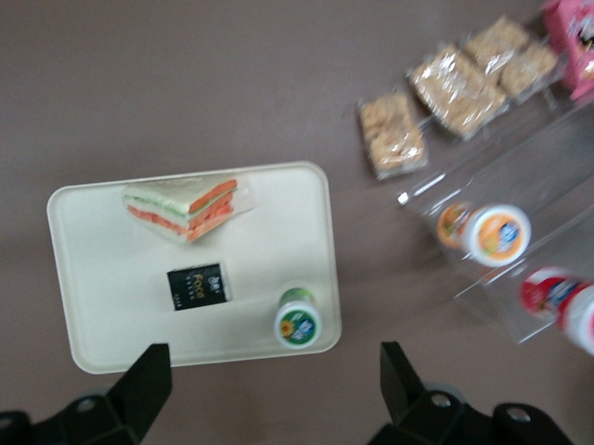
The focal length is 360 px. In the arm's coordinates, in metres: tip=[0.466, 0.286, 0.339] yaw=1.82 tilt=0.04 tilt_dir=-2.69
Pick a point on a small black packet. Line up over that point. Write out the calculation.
Small black packet: pixel (197, 286)
Where the gripper would land: (297, 238)
Error right in the picture ≈ -0.134 m
Error up in the picture ≈ -0.058 m
Picture right, in the arm's axes = (cos(yaw), sin(yaw)) = (cos(1.82), sin(1.82)) = (-0.247, 0.969)
Picture up, in the arm's axes = (-sin(yaw), cos(yaw)) = (-0.969, -0.247)
Move = error right × picture right + error up × picture up = -0.134 × (-0.247, 0.969) + (-0.058) × (-0.969, -0.247) = (0.089, -0.116) m
Target = tip + move = (0.466, 0.286) + (0.089, -0.116) = (0.555, 0.170) m
Length of the move = √(0.089² + (-0.116)²) = 0.146 m
Lined up before moving (within 0.02 m)? 0.146 ≥ 0.02, so no
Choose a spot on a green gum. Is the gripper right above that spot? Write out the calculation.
Green gum: pixel (297, 323)
Where the gripper would land: (297, 238)
Error right in the picture ≈ -0.001 m
Error up in the picture ≈ -0.088 m
Picture right, in the arm's axes = (cos(yaw), sin(yaw)) = (cos(1.82), sin(1.82)) = (-0.247, 0.969)
Picture up, in the arm's axes = (-sin(yaw), cos(yaw)) = (-0.969, -0.247)
Move = error right × picture right + error up × picture up = -0.001 × (-0.247, 0.969) + (-0.088) × (-0.969, -0.247) = (0.086, 0.021) m
Target = tip + move = (0.466, 0.286) + (0.086, 0.021) = (0.552, 0.307) m
Length of the move = √(0.086² + 0.021²) = 0.089 m
Lined up (within 0.02 m)? 0.089 ≥ 0.02, so no
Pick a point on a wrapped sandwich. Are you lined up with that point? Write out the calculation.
Wrapped sandwich: pixel (187, 207)
Where the gripper would land: (297, 238)
Error right in the picture ≈ -0.117 m
Error up in the picture ≈ 0.051 m
Picture right, in the arm's axes = (cos(yaw), sin(yaw)) = (cos(1.82), sin(1.82)) = (-0.247, 0.969)
Picture up, in the arm's axes = (-sin(yaw), cos(yaw)) = (-0.969, -0.247)
Move = error right × picture right + error up × picture up = -0.117 × (-0.247, 0.969) + 0.051 × (-0.969, -0.247) = (-0.021, -0.126) m
Target = tip + move = (0.466, 0.286) + (-0.021, -0.126) = (0.445, 0.160) m
Length of the move = √((-0.021)² + (-0.126)²) = 0.128 m
Lined up (within 0.02 m)? 0.128 ≥ 0.02, so no
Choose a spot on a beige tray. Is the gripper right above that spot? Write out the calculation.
Beige tray: pixel (94, 279)
Where the gripper would land: (297, 238)
Error right in the picture ≈ -0.289 m
Error up in the picture ≈ -0.052 m
Picture right, in the arm's axes = (cos(yaw), sin(yaw)) = (cos(1.82), sin(1.82)) = (-0.247, 0.969)
Picture up, in the arm's axes = (-sin(yaw), cos(yaw)) = (-0.969, -0.247)
Move = error right × picture right + error up × picture up = -0.289 × (-0.247, 0.969) + (-0.052) × (-0.969, -0.247) = (0.122, -0.267) m
Target = tip + move = (0.466, 0.286) + (0.122, -0.267) = (0.588, 0.019) m
Length of the move = √(0.122² + (-0.267)²) = 0.294 m
Lined up (within 0.02 m)? 0.294 ≥ 0.02, so no
